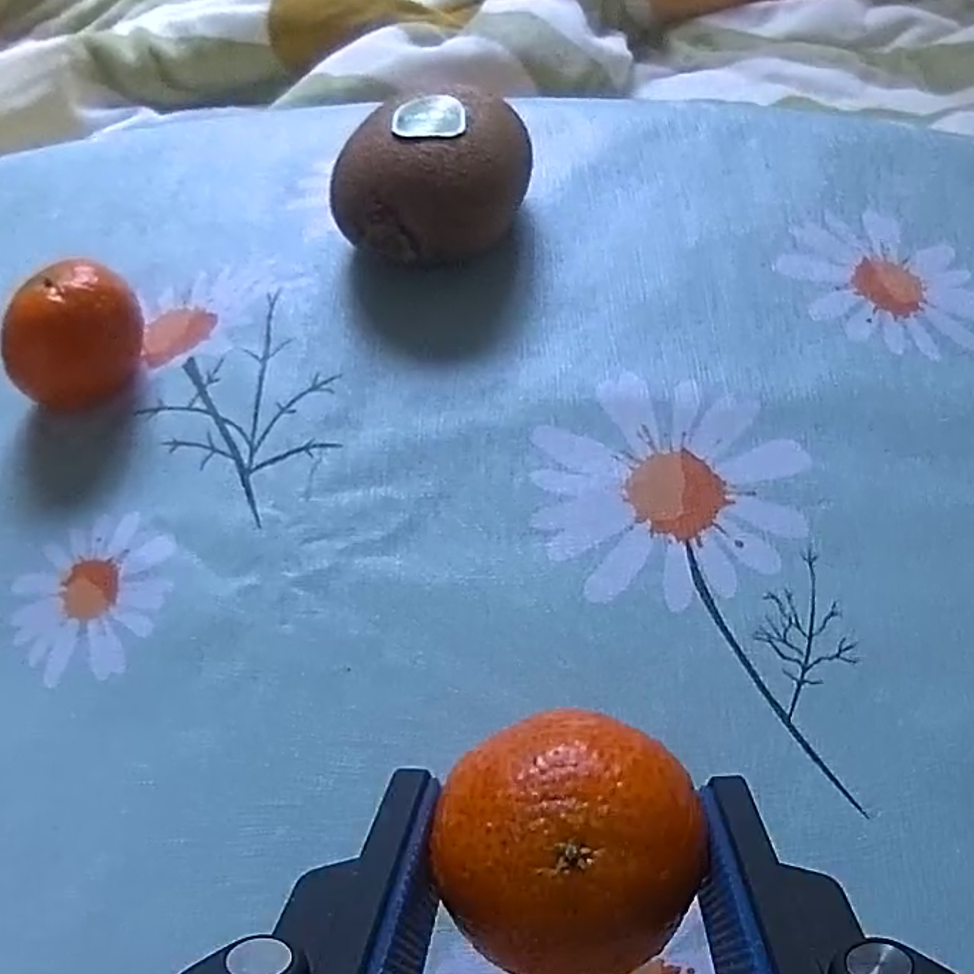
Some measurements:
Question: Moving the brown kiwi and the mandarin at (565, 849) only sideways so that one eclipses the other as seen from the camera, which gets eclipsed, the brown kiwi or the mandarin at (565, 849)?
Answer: the brown kiwi

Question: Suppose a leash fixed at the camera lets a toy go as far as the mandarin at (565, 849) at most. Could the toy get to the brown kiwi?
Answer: no

